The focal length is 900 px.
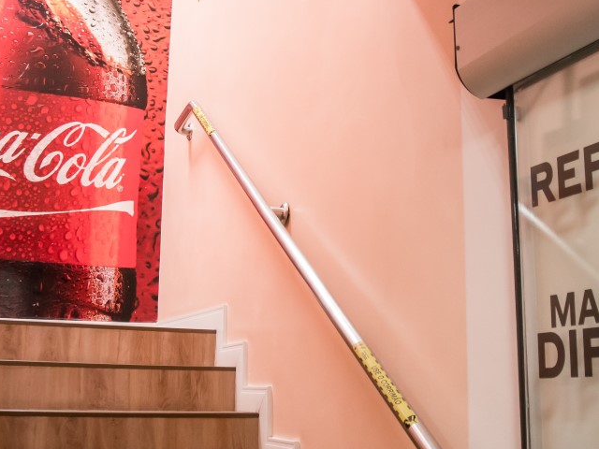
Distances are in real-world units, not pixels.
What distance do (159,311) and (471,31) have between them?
3042 millimetres

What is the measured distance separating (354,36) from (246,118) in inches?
41.0

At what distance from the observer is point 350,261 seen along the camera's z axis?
8.77ft

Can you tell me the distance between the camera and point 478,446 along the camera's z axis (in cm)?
197

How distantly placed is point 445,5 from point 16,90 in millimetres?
2844

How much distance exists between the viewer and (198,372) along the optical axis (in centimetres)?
334

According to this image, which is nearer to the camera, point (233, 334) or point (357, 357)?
point (357, 357)

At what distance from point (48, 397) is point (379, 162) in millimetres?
1406

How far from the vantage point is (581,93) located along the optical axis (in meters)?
1.72

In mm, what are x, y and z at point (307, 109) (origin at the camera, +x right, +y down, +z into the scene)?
(29, -393, 3088)

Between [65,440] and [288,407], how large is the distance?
691 mm

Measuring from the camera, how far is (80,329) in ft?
11.5

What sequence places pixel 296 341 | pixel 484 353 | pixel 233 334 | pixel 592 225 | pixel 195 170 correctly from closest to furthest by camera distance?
pixel 592 225
pixel 484 353
pixel 296 341
pixel 233 334
pixel 195 170

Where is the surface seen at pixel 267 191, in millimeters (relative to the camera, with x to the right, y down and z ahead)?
(-119, -127, 3433)

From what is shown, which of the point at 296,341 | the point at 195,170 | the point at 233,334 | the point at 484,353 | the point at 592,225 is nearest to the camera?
the point at 592,225

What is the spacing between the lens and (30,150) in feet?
14.7

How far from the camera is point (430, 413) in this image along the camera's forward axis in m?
2.17

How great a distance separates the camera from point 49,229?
4.47 m

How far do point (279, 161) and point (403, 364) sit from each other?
122 cm

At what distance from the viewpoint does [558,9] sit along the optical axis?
5.33 ft

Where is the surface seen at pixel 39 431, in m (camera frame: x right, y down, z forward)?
(-0.78, 0.62, 2.84)

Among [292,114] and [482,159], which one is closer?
[482,159]

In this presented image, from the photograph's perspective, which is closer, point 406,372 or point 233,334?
point 406,372
